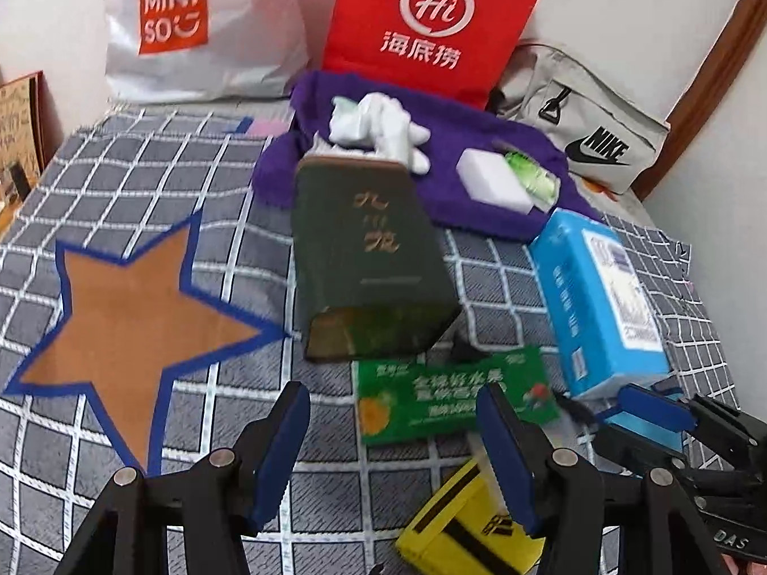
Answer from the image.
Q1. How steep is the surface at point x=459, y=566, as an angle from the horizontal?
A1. 10 deg

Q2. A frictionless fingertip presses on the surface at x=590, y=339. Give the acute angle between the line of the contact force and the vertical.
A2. 86 deg

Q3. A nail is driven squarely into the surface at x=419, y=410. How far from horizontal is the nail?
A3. 77 deg

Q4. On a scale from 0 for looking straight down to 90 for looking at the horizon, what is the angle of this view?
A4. 38 deg

